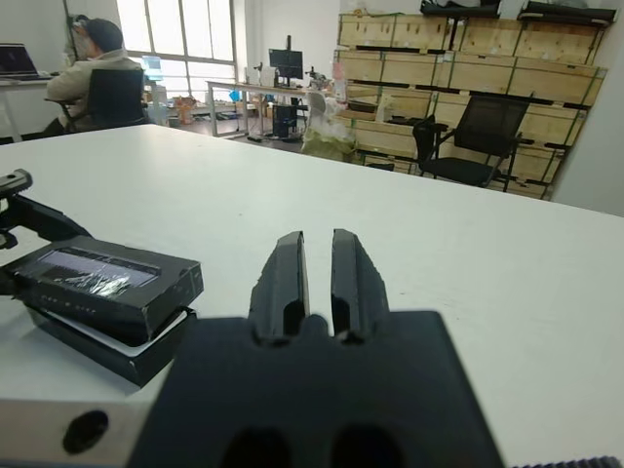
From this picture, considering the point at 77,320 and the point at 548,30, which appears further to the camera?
the point at 548,30

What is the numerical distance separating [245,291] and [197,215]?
6.90 inches

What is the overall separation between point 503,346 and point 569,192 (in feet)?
8.80

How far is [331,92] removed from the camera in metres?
2.97

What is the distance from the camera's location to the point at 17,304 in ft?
0.71

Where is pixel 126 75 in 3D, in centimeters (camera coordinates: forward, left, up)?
(191.7, 131.7, 117.3)

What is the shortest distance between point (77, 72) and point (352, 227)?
2.34m

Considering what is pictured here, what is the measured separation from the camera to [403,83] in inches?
113.67

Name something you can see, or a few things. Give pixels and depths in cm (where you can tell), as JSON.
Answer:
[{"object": "person", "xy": [92, 58]}, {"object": "lid", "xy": [98, 277], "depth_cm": 18.4}, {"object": "box", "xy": [121, 356], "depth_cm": 16.5}]

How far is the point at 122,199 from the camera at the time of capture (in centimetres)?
40.5

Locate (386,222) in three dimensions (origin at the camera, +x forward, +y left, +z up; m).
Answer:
(0.399, -0.089, 0.038)

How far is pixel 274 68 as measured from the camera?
407.6cm

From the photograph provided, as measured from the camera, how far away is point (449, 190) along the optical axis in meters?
0.55

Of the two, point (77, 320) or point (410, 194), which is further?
point (410, 194)

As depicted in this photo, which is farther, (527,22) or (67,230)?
(527,22)

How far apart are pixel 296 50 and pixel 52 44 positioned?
9.333 ft

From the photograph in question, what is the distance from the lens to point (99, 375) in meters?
0.17

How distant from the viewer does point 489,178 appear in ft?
6.55
